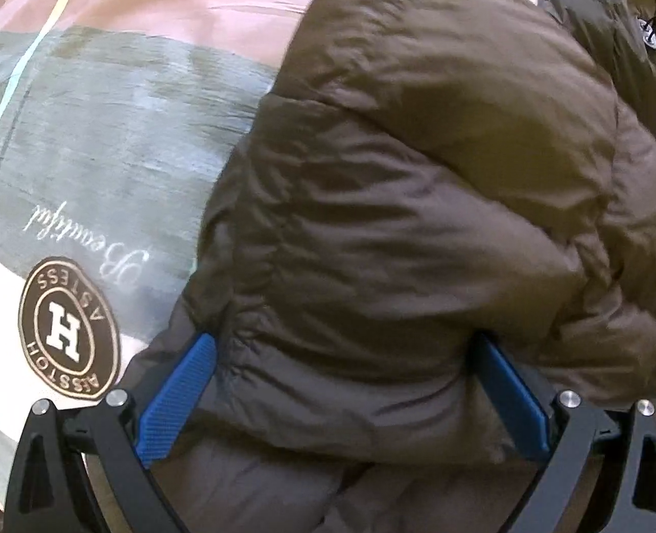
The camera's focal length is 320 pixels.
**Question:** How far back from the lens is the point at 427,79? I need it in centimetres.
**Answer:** 7.6cm

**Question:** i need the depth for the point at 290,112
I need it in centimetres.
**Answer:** 8.6cm

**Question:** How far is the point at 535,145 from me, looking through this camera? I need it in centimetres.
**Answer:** 7.6cm

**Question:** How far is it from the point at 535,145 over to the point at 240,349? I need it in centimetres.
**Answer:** 11.6cm

